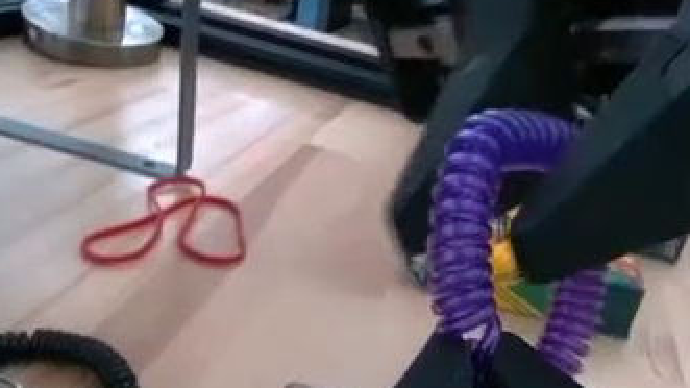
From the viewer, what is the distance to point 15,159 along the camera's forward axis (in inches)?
14.34

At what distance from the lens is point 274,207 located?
36.4 centimetres

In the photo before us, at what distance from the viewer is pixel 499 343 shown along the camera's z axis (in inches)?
3.75

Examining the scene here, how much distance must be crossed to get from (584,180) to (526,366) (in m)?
0.033

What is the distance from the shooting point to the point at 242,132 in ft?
1.479

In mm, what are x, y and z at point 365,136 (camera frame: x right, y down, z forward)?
(16, -40, 483)

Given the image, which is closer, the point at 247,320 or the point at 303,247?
the point at 247,320

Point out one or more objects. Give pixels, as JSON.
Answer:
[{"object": "purple coil band", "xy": [478, 211]}]

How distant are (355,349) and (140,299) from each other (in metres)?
0.087

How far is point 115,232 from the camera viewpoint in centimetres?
31.5

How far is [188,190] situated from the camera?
0.365 metres

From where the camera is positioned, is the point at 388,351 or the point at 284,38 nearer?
the point at 388,351

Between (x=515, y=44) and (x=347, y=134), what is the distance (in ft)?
1.101

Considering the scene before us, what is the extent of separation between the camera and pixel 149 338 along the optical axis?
0.254 metres

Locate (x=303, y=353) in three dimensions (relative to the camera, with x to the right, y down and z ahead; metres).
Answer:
(-0.016, 0.062, 0.259)

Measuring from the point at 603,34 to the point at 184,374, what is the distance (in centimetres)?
17.5

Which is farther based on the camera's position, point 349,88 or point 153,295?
point 349,88

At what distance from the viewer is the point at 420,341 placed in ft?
0.911
